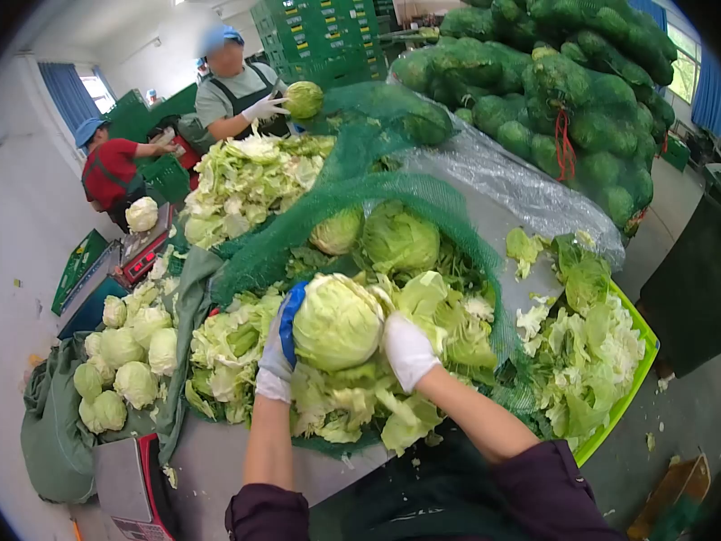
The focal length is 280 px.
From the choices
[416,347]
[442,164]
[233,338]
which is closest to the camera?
[416,347]

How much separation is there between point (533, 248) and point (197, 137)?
8.588 feet

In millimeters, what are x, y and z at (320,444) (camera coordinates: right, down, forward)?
(-75, 319, 434)

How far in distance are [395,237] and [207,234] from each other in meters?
0.631

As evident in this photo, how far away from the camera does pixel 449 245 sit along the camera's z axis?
25.93 inches

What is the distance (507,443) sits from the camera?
0.254m

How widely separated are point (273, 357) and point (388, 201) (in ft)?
1.243

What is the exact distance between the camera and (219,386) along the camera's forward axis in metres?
0.500

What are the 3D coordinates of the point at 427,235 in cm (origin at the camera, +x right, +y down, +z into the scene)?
(13.3, -7.1, 53.8)

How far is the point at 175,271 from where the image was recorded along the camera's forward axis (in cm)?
78.3

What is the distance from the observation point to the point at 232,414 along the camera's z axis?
50.4cm

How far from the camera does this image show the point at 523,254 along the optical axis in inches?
23.71

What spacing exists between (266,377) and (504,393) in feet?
1.458

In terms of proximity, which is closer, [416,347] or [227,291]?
[416,347]

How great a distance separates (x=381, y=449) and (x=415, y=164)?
84.4 cm

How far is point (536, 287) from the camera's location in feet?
1.839

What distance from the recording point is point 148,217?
2.705 feet

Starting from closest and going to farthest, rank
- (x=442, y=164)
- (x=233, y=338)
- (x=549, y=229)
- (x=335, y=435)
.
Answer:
(x=335, y=435)
(x=233, y=338)
(x=549, y=229)
(x=442, y=164)

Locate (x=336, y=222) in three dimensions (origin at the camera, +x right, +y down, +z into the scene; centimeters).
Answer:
(-5.5, -10.8, 61.8)

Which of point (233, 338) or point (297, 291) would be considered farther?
point (233, 338)

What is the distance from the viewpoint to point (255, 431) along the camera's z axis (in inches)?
13.10

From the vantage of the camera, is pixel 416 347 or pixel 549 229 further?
pixel 549 229

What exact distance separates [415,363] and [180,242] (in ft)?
3.092
